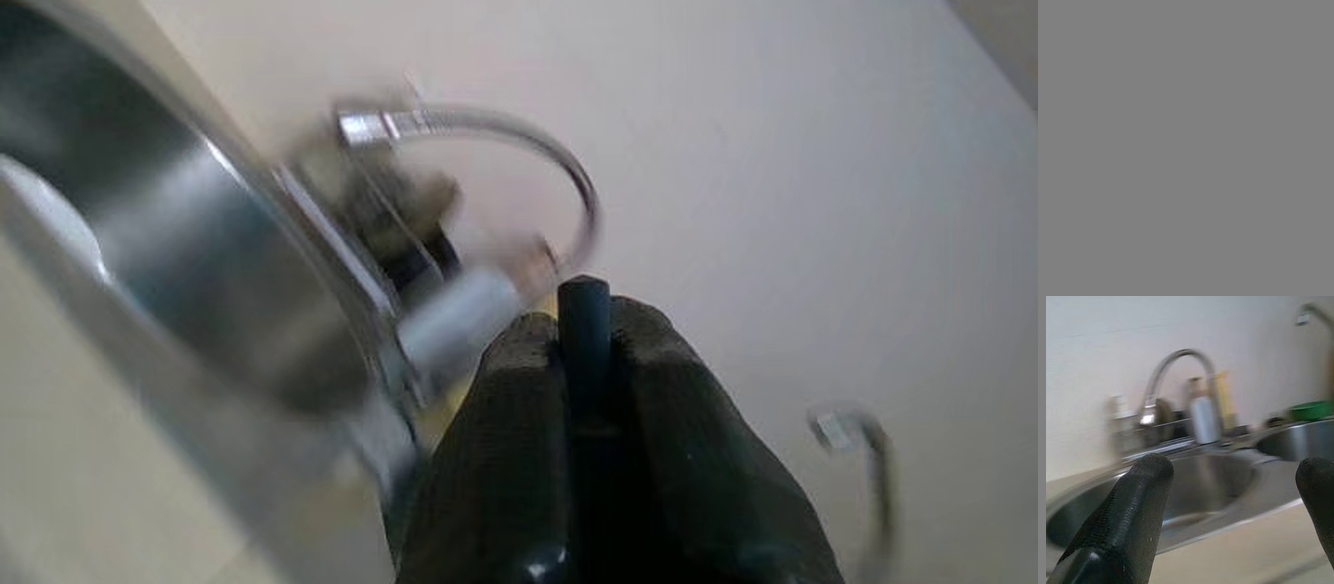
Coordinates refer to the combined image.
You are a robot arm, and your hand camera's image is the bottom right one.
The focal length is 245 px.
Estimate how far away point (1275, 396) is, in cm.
82.7
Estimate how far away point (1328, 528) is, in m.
0.079
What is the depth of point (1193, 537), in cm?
24.1
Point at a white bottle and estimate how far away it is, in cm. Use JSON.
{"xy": [1205, 419], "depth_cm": 68.5}
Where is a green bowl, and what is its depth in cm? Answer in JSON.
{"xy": [1310, 409], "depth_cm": 74.7}
